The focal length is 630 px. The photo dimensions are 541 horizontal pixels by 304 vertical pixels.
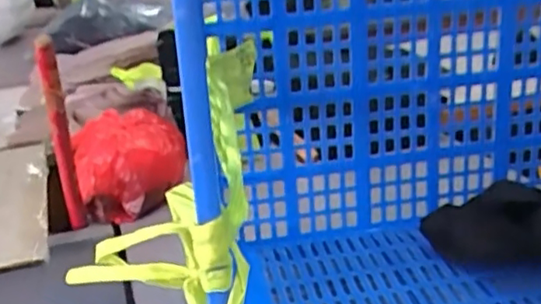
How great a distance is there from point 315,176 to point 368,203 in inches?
3.34

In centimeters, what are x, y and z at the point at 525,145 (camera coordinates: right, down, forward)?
(33.1, -0.8, 81.0)

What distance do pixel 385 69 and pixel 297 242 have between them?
0.24m

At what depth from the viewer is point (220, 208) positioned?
18.21 inches

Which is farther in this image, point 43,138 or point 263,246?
point 43,138

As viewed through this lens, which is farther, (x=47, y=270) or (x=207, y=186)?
(x=47, y=270)

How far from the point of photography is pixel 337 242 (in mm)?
791

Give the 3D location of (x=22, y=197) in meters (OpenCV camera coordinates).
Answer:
(-0.392, 0.072, 0.994)

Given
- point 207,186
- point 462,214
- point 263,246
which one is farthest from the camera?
point 263,246

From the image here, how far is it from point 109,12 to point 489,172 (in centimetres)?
131.3

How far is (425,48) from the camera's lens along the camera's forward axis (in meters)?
0.78

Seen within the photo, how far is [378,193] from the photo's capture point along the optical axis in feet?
2.65

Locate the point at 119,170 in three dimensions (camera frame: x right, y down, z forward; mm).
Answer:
(-220, 27, 915)

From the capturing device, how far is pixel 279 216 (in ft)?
2.59

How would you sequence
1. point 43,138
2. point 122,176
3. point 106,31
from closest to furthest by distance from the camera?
point 122,176
point 43,138
point 106,31

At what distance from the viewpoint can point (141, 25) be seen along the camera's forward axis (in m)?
1.78

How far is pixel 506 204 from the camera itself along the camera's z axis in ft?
2.27

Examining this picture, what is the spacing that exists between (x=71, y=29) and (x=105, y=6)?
137mm

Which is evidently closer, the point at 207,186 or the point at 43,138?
the point at 207,186

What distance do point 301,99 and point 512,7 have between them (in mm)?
292

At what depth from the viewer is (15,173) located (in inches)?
42.04

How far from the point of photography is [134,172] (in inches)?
35.81

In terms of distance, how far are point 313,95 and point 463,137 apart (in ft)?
0.73
